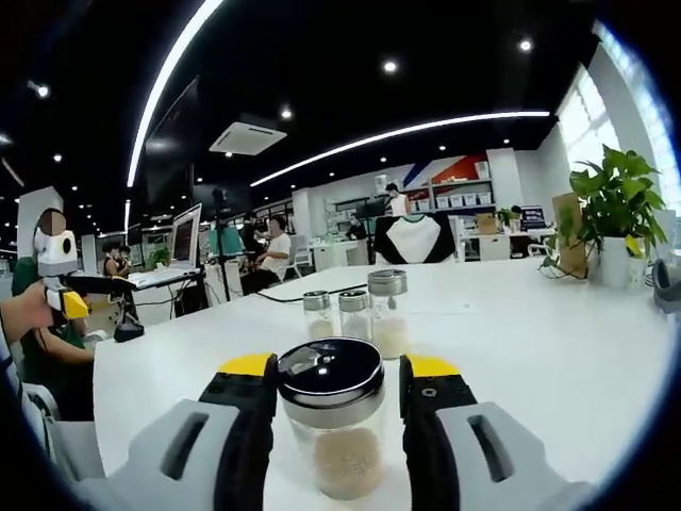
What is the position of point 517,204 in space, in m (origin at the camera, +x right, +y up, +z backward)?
(3.765, 1.054, -3.512)

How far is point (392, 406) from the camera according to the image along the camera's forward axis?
7.60 inches

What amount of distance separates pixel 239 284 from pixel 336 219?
11.969ft

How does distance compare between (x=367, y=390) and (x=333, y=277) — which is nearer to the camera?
(x=367, y=390)

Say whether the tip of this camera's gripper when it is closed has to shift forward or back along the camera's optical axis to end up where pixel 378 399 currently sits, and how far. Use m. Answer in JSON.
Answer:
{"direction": "back", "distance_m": 0.040}

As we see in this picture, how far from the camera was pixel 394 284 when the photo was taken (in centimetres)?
27.8

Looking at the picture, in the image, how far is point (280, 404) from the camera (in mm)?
210

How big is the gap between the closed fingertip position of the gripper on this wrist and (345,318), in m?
0.21

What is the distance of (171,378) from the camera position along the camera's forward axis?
0.24 m

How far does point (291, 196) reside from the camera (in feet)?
18.18

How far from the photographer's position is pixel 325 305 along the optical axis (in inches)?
13.84

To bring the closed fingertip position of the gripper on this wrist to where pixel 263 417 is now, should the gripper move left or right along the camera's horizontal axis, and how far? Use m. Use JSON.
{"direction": "left", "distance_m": 0.039}

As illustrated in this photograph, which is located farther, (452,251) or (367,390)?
(452,251)

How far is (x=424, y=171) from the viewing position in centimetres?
484.0

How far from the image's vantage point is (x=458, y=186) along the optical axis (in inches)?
168.49

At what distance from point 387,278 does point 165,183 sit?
944 mm

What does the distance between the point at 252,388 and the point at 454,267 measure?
91.5 centimetres

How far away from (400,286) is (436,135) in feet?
16.10

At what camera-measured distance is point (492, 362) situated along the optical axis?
21.7 cm

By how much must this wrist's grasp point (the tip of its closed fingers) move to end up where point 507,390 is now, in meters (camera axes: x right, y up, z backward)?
(0.173, -0.092, -0.031)

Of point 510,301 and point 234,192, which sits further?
point 234,192

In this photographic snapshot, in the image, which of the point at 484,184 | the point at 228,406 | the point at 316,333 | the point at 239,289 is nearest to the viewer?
the point at 228,406

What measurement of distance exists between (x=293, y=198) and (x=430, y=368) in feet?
18.72

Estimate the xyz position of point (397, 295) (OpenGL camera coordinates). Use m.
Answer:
(0.076, -0.052, -0.278)

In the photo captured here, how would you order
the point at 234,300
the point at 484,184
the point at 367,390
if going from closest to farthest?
the point at 367,390, the point at 234,300, the point at 484,184

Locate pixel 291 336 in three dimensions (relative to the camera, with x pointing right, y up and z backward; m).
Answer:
(-0.090, -0.156, -0.401)

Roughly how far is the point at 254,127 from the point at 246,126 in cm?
12.6
